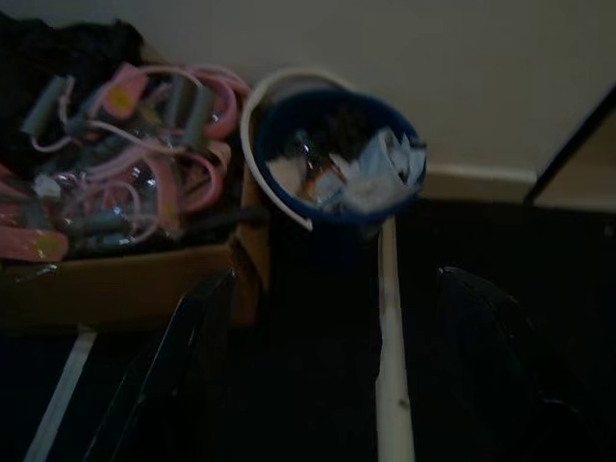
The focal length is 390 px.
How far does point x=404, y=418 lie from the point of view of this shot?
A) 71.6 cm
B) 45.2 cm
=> A)
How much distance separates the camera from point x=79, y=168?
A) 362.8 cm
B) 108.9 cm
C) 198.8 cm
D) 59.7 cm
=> D)
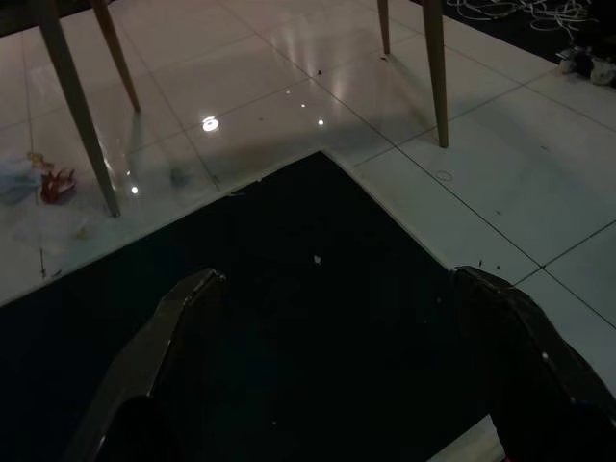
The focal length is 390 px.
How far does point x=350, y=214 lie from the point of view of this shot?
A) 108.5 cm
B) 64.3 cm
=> A)
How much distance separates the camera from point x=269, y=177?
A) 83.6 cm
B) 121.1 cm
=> B)
